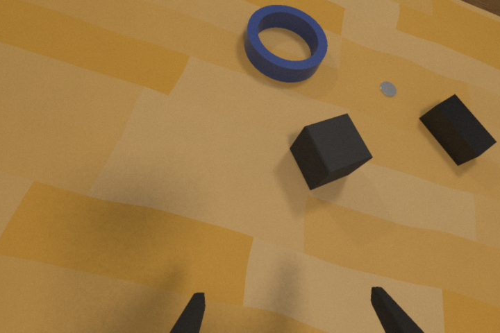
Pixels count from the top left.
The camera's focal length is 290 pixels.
Say whether I should move up or down, in my camera's view, to point at the block at x=457, y=130.
=> up
Looking at the fingertips, which is closer: the block at x=329, y=150 or the roll of tape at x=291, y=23?
=> block
How big is the gap between the gripper tips and the coin (centimeters)? Leave out the unit.
=> 32.6
To center the gripper on the block at x=457, y=130, go left or right?
=> right
What horizontal-and-vertical displacement aligns the gripper with the surface at x=5, y=142 (centimeters)? Leave out the unit. Count right and up as positive.
=> [-23.8, 5.8]
To aim straight at the surface at x=437, y=161, how far up or down in the tool frame should the gripper travel (centimeters)? Leave out the unit. Use signs: + is up.
=> 1.8
